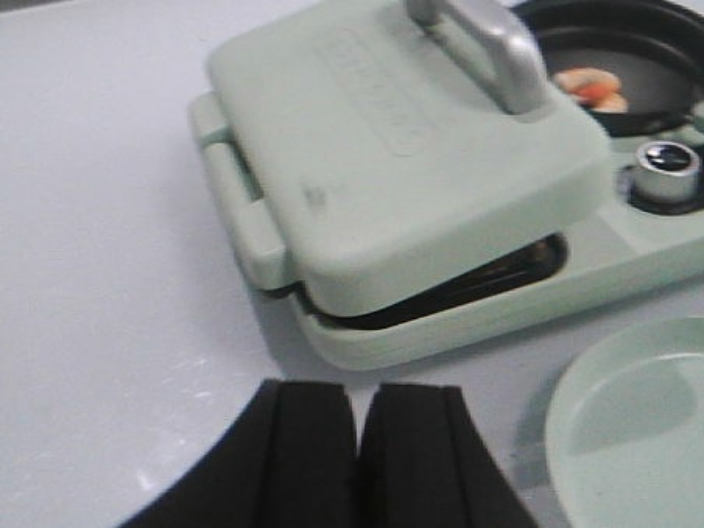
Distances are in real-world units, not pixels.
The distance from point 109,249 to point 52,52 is 30.9 centimetres.
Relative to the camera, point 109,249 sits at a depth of 52.2 centimetres.
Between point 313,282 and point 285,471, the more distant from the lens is point 313,282.
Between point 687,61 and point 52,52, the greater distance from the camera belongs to point 52,52.
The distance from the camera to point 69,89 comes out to 68.0 centimetres.
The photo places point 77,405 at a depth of 42.8 centimetres.
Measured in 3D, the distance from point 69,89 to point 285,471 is 66.1 centimetres.
